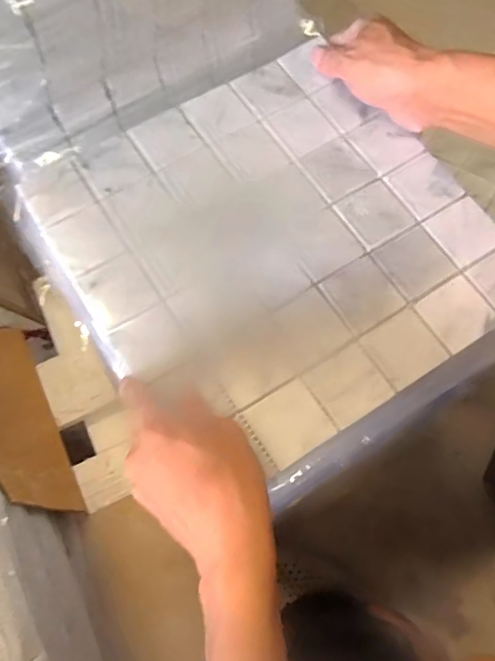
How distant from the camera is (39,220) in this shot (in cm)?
38.1

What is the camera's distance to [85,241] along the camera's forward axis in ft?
1.23

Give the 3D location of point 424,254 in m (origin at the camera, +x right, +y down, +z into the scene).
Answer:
(0.135, -0.057, 0.378)

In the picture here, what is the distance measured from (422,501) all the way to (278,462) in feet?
1.39

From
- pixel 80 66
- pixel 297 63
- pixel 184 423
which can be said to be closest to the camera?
pixel 184 423

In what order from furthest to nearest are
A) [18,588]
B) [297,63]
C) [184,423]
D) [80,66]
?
[297,63], [80,66], [18,588], [184,423]

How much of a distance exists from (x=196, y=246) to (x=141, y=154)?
94 millimetres

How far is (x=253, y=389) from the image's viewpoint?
0.34 meters

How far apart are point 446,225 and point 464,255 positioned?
28 mm

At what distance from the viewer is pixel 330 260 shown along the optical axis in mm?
374

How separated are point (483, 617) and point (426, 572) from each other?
3.08 inches

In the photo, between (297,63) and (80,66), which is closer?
(80,66)

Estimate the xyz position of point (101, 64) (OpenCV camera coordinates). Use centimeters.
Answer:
(-11.7, -21.0, 40.7)

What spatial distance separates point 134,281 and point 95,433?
282 mm

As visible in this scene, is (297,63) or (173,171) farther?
(297,63)

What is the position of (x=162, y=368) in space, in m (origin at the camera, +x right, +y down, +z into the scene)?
(-0.060, 0.028, 0.339)

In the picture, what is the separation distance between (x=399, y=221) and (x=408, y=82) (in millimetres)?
96

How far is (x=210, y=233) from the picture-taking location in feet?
1.25

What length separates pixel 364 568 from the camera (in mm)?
597

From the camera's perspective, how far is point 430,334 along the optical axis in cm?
35.3

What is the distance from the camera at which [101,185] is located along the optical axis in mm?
393

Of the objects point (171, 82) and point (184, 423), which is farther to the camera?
point (171, 82)

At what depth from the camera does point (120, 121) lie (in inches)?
18.04
